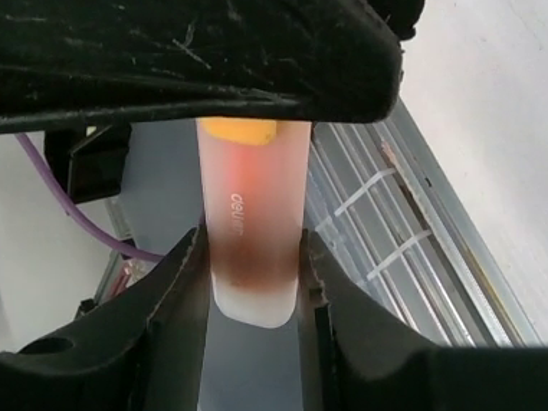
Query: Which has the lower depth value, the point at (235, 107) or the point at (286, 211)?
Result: The point at (235, 107)
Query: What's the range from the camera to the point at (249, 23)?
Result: 75 mm
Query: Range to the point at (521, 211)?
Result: 287 mm
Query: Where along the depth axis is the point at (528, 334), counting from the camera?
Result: 303 mm
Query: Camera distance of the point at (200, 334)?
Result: 122 mm
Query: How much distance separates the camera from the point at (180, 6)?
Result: 75 mm
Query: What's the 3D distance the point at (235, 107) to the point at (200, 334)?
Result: 57 mm
